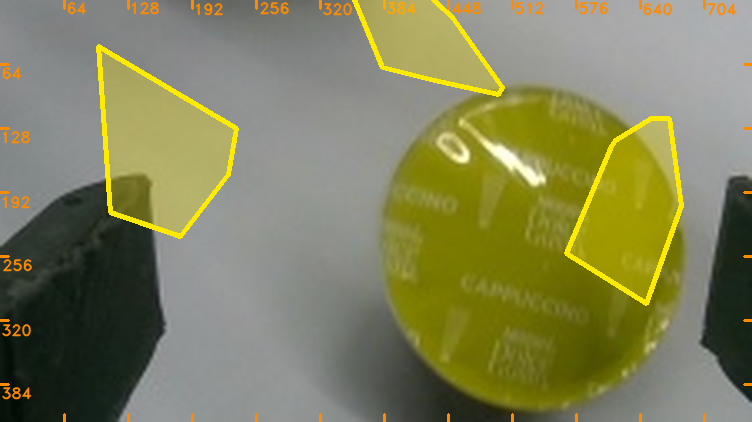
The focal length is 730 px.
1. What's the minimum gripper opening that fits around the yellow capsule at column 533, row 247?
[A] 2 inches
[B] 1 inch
[A]
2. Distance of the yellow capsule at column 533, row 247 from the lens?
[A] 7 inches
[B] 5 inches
[B]
